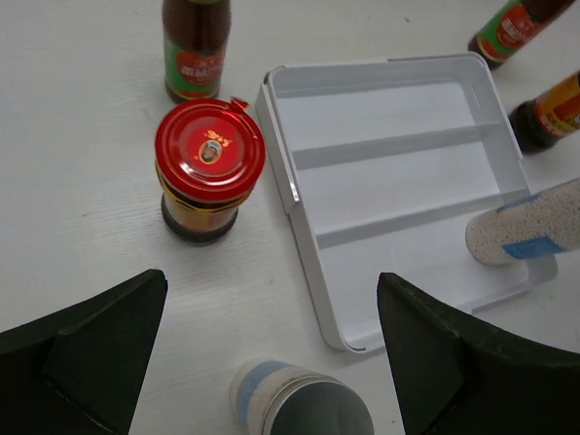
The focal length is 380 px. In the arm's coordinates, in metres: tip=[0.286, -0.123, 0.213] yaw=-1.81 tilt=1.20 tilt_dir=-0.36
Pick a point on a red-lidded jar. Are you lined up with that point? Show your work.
Red-lidded jar: pixel (209, 150)
Spot straight below the gripper: (211, 319)
Offset right in the picture ≈ -0.022 m
Offset up in the picture ≈ 0.086 m
Picture right, in the arm's axes = (cos(yaw), sin(yaw)) = (cos(-1.81), sin(-1.81)) = (-0.237, -0.972)
Picture up, in the arm's axes = (-sin(yaw), cos(yaw)) = (0.972, -0.237)
Move = offset right · picture right + offset up · picture up = -0.022 · (-0.237, -0.972) + 0.086 · (0.972, -0.237) = (0.089, 0.001) m
New position = tip + move = (0.286, -0.123) + (0.089, 0.001) = (0.375, -0.122) m
Length of the move = √(0.089² + 0.001²) = 0.089 m
Lined up (within 0.02 m)? 0.089 ≥ 0.02, so no
